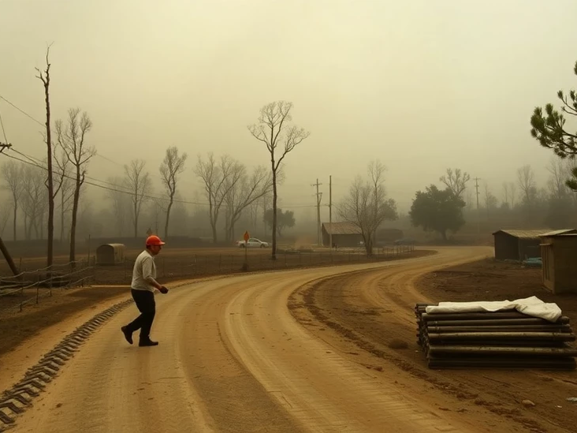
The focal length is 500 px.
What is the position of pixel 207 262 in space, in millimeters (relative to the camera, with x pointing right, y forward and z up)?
(-7209, 44630, -4092)

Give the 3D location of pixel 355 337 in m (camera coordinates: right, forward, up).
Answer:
(1.40, 10.52, -2.53)

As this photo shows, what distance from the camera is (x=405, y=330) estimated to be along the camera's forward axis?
450 inches

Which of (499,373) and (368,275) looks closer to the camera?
(499,373)

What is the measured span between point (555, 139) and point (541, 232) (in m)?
31.9

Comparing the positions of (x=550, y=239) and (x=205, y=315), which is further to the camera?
(x=550, y=239)

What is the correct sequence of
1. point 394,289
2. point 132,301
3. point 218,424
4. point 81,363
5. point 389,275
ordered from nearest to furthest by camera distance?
point 218,424
point 81,363
point 132,301
point 394,289
point 389,275

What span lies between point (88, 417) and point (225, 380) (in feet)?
6.44

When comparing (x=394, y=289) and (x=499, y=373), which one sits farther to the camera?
(x=394, y=289)

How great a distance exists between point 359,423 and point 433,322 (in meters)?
3.19

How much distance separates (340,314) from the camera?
1440 cm

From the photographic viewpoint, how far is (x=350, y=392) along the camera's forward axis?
20.5 ft

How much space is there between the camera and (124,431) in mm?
4893

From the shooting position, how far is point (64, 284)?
24.5m

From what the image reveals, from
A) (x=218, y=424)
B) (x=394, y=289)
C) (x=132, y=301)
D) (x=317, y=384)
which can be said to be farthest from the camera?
(x=394, y=289)

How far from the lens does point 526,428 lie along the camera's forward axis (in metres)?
5.06

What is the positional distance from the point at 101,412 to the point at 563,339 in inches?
254

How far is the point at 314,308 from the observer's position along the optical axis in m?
15.4

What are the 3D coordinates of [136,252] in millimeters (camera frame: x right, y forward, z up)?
(-20674, 68087, -4961)

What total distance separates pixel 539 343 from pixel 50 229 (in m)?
27.1

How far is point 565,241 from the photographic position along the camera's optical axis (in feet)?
59.5

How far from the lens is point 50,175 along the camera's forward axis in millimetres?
28363

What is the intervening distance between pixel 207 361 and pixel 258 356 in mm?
869
